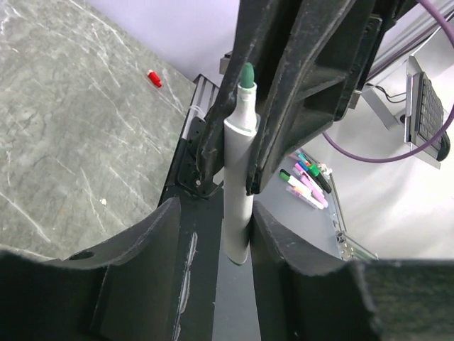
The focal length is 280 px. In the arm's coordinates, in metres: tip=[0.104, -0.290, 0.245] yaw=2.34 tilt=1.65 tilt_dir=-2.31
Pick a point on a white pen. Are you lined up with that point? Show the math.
White pen: pixel (237, 163)
Where the gripper would land, going straight down: (215, 205)
Gap right in the picture ≈ -0.026 m (as if seen from straight overhead; perspective puts the point's pixel right of the landing spot)
Gap up in the picture ≈ -0.025 m (as if seen from straight overhead; perspective puts the point's pixel above the landing spot)
Picture right, in the arm's axes = (cos(yaw), sin(yaw)) = (cos(2.34), sin(2.34)) = (-0.696, 0.718)
Picture up, in the arm's axes = (-sin(yaw), cos(yaw)) = (-0.718, -0.696)
Move = gap right × picture right + gap up × picture up = -0.026 × (-0.696, 0.718) + (-0.025) × (-0.718, -0.696) = (0.036, -0.001) m
Target = tip + move = (0.104, -0.290) + (0.036, -0.001) = (0.140, -0.291) m
Distance to move = √(0.036² + (-0.001)²) = 0.036 m
Lined up (within 0.02 m)? 0.036 ≥ 0.02, so no
